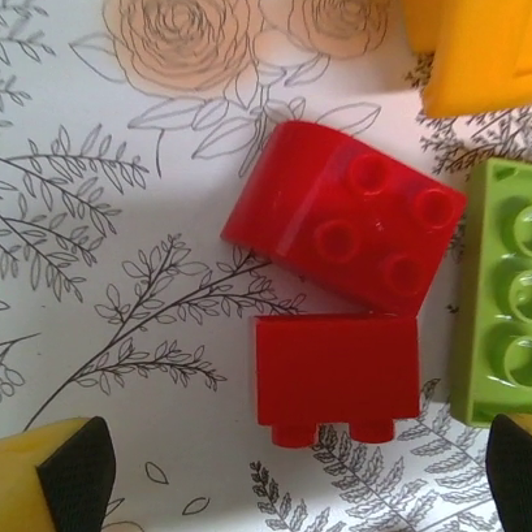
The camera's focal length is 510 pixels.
Question: If I poke the right side of the red lego at pixel (336,211), as seen in the image, does it move closer to the lime green brick at pixel (524,344)?
[a] yes [b] no
Answer: b

Question: With the origin at the red lego at pixel (336,211) and x increasing to the right in the image, is the lime green brick at pixel (524,344)'s x coordinate negative or positive?
[a] negative [b] positive
Answer: b

